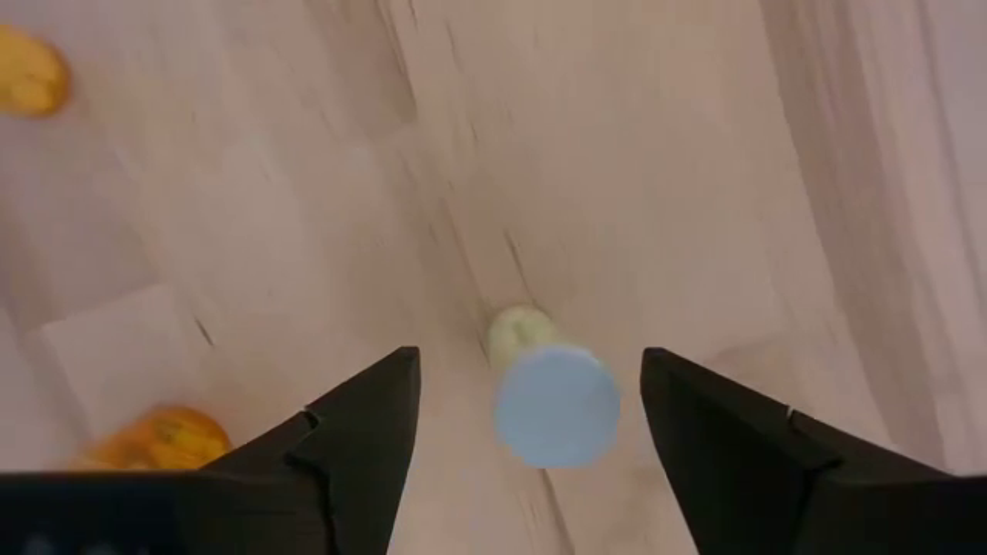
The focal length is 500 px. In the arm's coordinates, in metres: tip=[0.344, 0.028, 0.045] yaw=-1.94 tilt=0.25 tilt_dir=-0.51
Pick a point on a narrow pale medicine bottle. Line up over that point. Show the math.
Narrow pale medicine bottle: pixel (543, 392)
Spot straight below the gripper: (539, 367)
Gap right in the picture ~ 0.000 m
Gap up in the picture ~ -0.003 m
Picture right, in the arm's axes = (cos(yaw), sin(yaw)) = (cos(-1.94), sin(-1.94)) = (-0.361, -0.933)
Picture up, in the arm's axes = (-sin(yaw), cos(yaw)) = (0.933, -0.361)
Move = gap right * picture right + gap up * picture up = 0.000 * (-0.361, -0.933) + (-0.003) * (0.933, -0.361) = (-0.003, 0.001) m
Goal = tip + move = (0.344, 0.028) + (-0.003, 0.001) = (0.341, 0.029) m
Distance to move = sqrt((-0.003)**2 + 0.001**2) = 0.003 m
Lined up before the move (within 0.02 m)? 0.003 < 0.02, so yes
